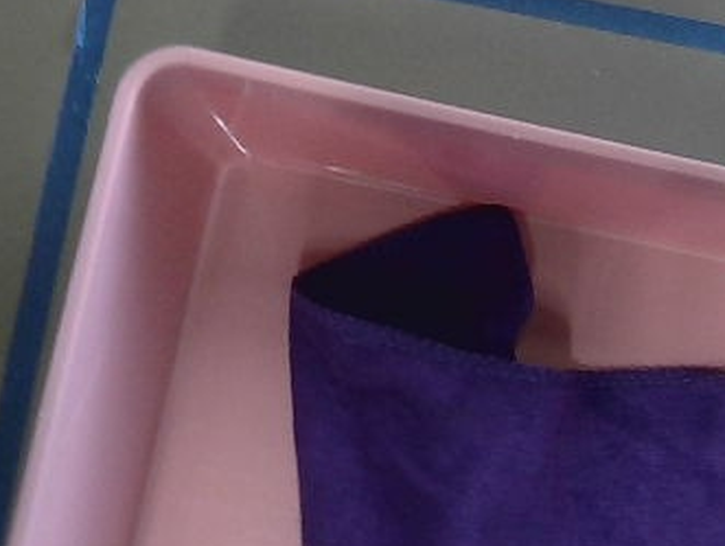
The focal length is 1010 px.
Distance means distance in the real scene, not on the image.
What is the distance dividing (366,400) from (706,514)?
0.388 ft

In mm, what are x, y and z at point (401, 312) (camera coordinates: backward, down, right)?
(-333, 13, 13)

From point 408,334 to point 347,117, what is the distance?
0.081 meters

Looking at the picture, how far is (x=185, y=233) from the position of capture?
1.035 feet

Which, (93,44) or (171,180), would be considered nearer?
(171,180)

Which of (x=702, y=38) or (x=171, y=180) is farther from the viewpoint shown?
(x=702, y=38)

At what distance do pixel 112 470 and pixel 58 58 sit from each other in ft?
0.455

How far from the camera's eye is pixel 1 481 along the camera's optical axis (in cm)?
34.3

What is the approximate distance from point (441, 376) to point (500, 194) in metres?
0.060

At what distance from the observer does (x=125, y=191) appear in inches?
9.89

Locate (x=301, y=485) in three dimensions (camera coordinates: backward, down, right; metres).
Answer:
(-0.329, 0.066, -0.019)

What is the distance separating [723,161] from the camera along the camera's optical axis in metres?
0.343

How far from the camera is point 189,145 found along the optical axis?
29.8cm

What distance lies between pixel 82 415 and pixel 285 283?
98mm

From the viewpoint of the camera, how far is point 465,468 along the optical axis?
1.005 feet

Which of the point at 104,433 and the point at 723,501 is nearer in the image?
the point at 104,433

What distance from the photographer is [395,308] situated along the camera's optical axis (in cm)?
33.3

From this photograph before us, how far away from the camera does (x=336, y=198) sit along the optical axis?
13.40 inches

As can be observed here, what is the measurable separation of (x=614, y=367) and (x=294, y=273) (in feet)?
0.367

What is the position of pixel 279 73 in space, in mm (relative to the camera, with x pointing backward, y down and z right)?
(-241, -47, -20)

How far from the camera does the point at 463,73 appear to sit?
1.129 feet
